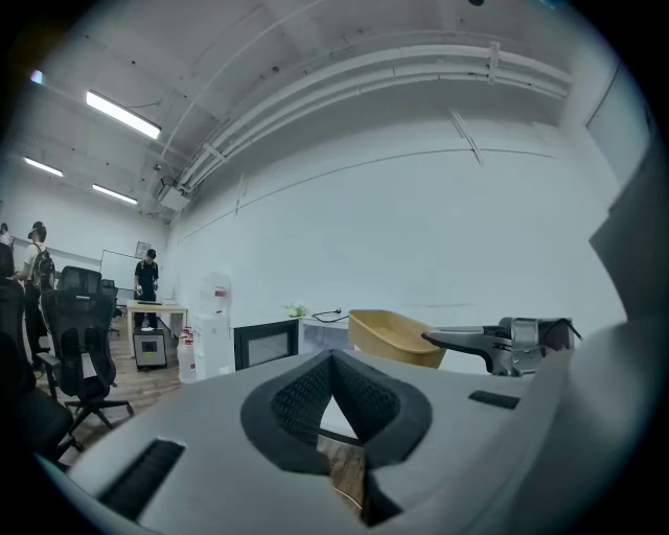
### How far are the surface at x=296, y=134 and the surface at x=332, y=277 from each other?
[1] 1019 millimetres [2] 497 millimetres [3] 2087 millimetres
[3] 2087 millimetres

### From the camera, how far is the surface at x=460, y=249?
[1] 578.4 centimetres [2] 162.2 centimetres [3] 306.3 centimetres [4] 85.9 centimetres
[4] 85.9 centimetres

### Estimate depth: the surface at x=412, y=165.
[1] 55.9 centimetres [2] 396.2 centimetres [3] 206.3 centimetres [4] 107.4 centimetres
[4] 107.4 centimetres

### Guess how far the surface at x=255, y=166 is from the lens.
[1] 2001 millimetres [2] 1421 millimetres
[1] 2001 millimetres

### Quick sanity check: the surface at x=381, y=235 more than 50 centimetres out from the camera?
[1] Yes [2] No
[1] Yes

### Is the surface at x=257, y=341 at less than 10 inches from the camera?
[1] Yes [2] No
[2] No

